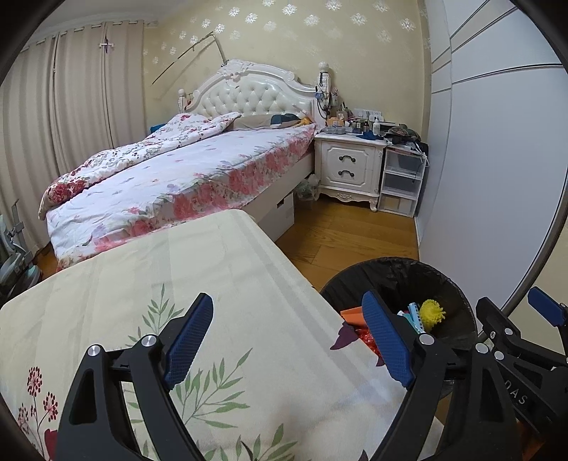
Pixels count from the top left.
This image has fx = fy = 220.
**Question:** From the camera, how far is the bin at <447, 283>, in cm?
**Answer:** 30.5

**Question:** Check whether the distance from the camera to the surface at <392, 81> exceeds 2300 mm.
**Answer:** no

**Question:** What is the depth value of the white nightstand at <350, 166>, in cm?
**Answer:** 151.2

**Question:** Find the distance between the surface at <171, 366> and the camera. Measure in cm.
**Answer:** 6.0

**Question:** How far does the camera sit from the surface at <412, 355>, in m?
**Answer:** 0.063

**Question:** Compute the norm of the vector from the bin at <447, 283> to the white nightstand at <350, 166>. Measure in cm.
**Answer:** 136.7

